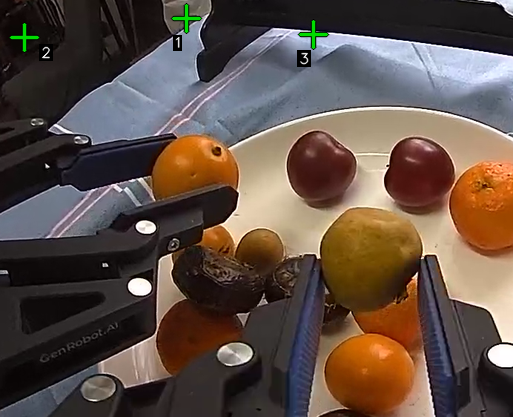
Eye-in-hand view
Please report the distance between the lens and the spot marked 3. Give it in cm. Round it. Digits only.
45
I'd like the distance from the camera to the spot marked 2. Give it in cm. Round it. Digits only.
364
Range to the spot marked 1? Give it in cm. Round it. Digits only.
120
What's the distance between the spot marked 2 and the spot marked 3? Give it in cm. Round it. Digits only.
413
